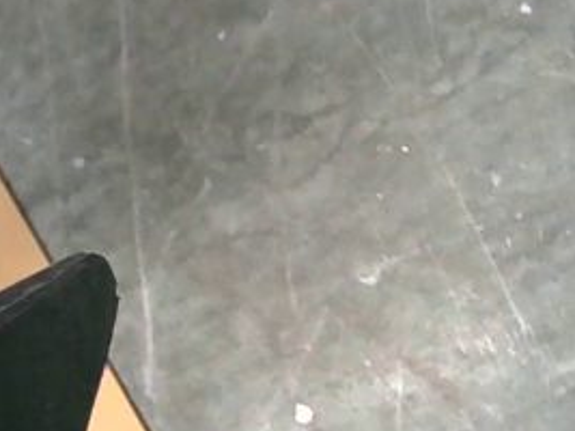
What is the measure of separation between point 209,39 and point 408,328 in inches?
6.22

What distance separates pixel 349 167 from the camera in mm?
416

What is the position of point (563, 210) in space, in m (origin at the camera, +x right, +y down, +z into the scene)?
(0.118, -0.002, 0.388)

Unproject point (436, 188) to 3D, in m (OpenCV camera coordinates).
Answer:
(0.066, -0.012, 0.405)

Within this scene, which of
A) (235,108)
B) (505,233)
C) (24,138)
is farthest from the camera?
(24,138)

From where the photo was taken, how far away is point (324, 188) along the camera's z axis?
42.3cm

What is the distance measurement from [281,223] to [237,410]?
0.330ft

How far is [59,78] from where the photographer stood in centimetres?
45.5

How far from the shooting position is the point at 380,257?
423 millimetres

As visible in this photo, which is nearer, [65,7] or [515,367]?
[515,367]

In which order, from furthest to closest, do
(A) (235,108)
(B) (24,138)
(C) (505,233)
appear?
(B) (24,138), (A) (235,108), (C) (505,233)

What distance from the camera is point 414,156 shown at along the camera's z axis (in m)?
0.404

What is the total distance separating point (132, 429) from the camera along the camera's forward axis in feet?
1.617

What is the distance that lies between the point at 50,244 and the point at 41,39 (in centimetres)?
10.1

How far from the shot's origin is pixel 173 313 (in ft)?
1.535

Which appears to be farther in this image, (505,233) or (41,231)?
(41,231)

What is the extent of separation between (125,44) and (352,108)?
11.1 centimetres

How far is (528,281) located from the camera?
1.318 ft

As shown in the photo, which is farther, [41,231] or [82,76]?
[41,231]

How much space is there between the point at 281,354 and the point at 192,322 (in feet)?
0.153

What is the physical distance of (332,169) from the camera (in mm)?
419

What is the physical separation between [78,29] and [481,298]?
22.2cm

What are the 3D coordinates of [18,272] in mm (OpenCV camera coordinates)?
(-132, 28, 490)
